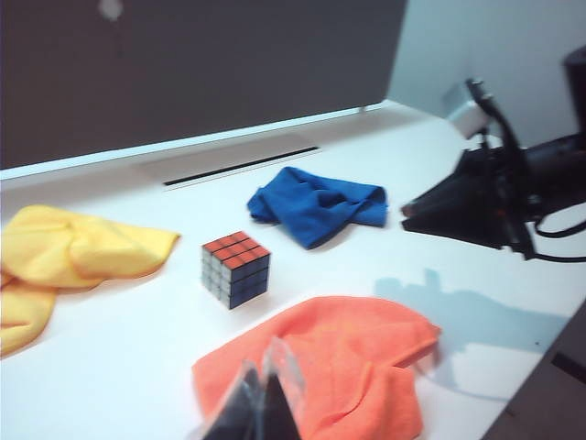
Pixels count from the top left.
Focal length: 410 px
the yellow cloth at (x=65, y=261) lateral displacement relative to the gripper = 24.7 centimeters left
forward distance from the gripper tips along the gripper's pointing direction to the yellow cloth at (x=65, y=261) = 30.5 centimeters
